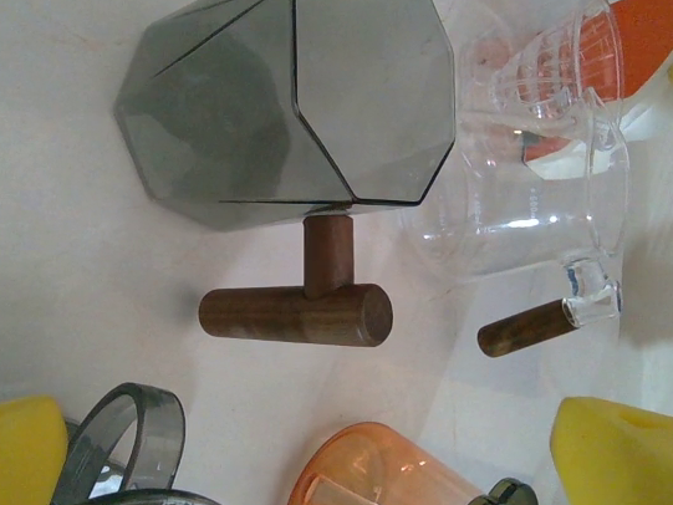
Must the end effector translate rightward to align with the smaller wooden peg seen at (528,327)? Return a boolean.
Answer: true
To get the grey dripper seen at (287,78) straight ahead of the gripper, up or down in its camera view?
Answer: up
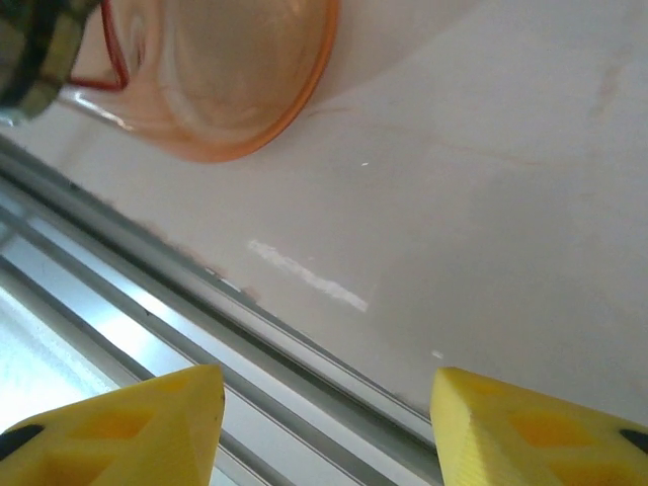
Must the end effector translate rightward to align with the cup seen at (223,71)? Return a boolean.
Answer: false
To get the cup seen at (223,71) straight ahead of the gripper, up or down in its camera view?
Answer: up
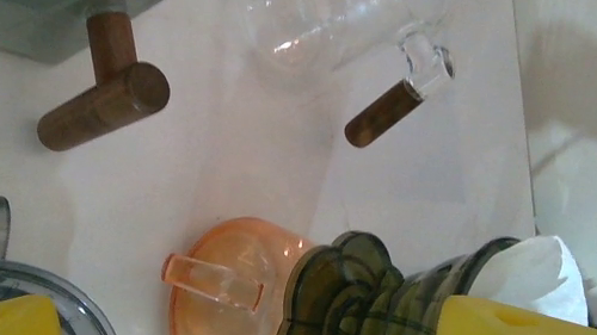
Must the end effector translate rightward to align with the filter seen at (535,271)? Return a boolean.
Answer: true
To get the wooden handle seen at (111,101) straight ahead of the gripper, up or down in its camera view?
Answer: up
